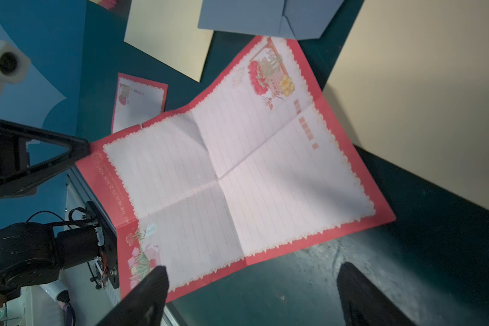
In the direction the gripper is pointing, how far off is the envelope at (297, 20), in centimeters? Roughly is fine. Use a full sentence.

The fingertips would draw level with the envelope at (297, 20) after a forward move of 12 cm.

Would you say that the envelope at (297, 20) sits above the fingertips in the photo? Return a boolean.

True.

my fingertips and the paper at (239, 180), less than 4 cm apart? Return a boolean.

False

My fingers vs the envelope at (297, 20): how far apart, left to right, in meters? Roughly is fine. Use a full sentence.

The left/right displacement of the envelope at (297, 20) relative to the tool tip is 0.04 m right.

